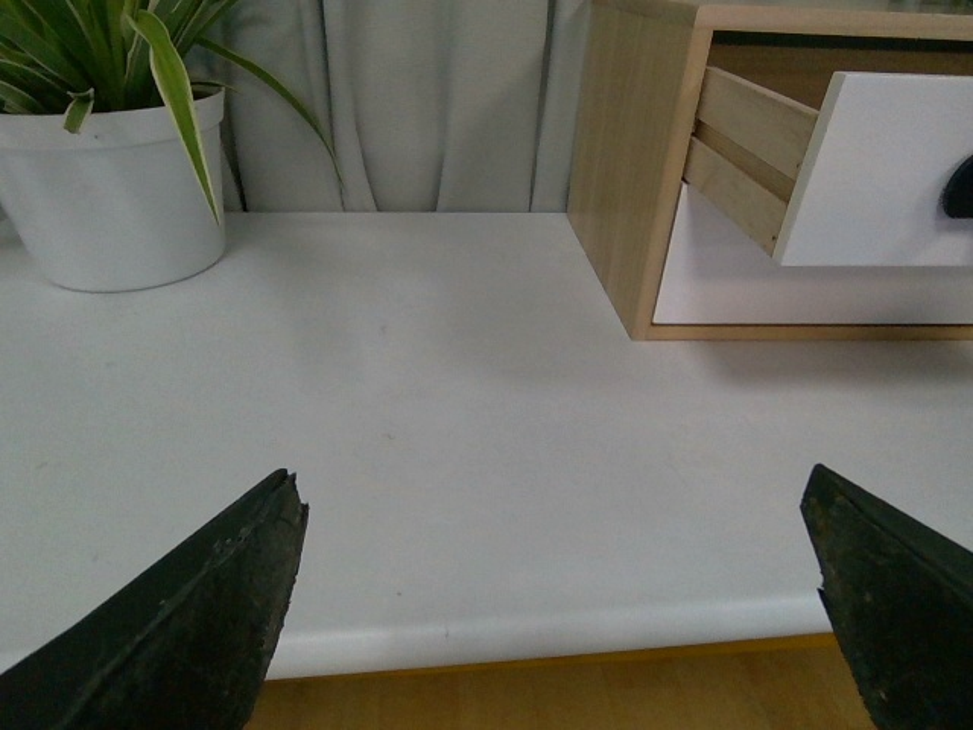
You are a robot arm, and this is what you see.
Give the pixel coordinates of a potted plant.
(114, 189)
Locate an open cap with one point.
Not visible.
